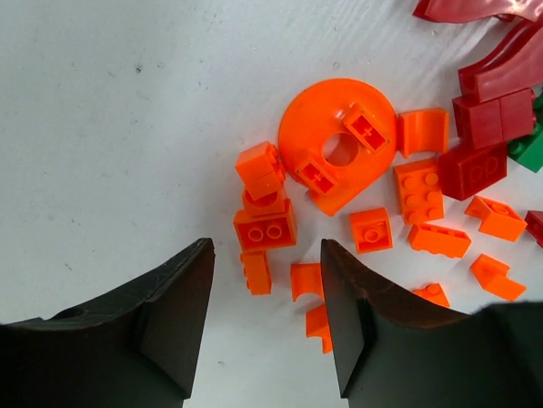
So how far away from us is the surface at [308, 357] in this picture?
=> 20.0 centimeters
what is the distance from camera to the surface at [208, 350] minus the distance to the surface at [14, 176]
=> 4.3 centimeters
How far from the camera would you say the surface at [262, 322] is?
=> 19.1 centimeters
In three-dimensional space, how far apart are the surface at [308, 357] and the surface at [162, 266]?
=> 12.5 centimeters
